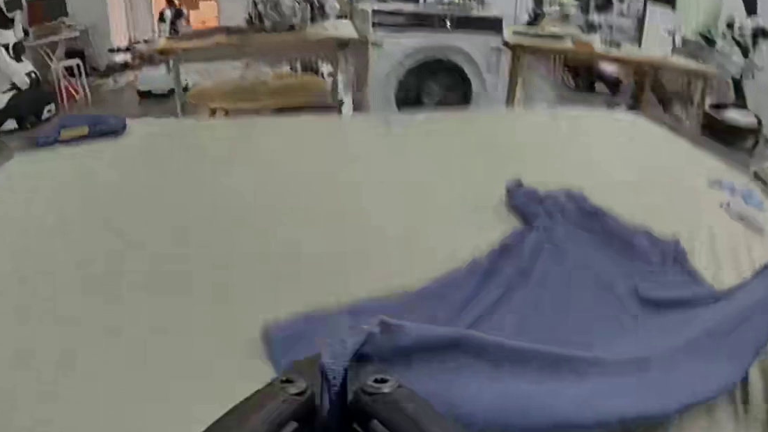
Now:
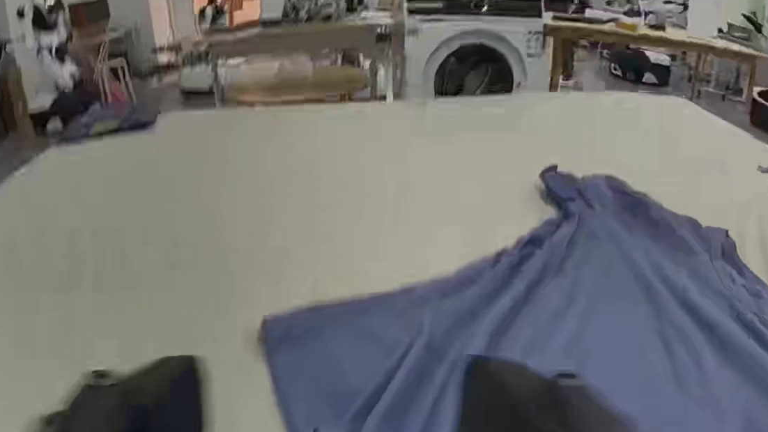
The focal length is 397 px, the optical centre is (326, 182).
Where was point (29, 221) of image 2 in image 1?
[7, 231]
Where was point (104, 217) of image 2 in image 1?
[86, 227]
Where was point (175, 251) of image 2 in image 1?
[166, 262]
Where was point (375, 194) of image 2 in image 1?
[353, 206]
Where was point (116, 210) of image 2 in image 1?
[99, 220]
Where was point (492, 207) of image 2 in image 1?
[463, 219]
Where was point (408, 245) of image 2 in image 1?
[389, 255]
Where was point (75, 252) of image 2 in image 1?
[62, 264]
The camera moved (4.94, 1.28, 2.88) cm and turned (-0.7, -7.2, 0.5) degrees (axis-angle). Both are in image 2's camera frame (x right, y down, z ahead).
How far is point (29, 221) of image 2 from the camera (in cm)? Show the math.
In image 1: (7, 231)
Lens distortion: too large to triangulate
Depth ≈ 58.0 cm
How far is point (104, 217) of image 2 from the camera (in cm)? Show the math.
In image 1: (86, 227)
Lens distortion: too large to triangulate
Depth ≈ 58.5 cm
